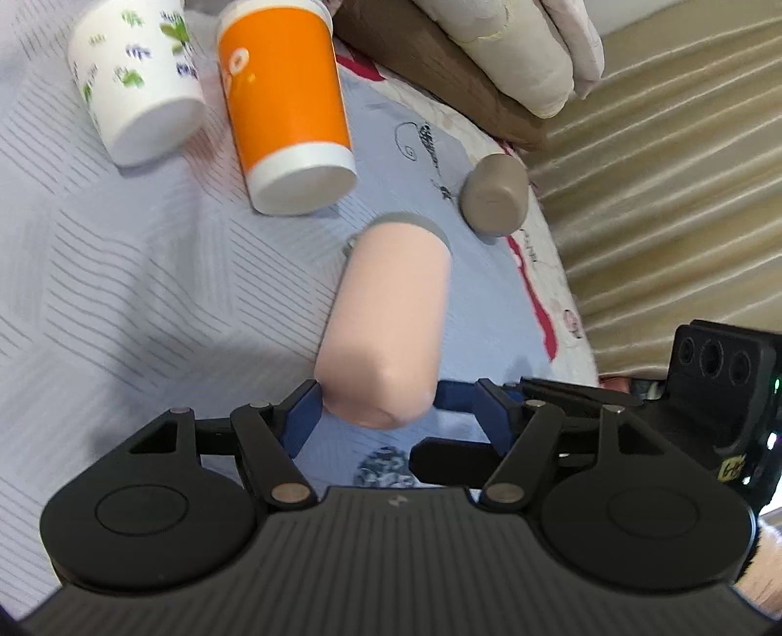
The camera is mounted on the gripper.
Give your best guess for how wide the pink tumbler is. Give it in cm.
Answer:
5.5
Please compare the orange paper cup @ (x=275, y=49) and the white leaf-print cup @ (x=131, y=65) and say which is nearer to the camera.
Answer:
white leaf-print cup
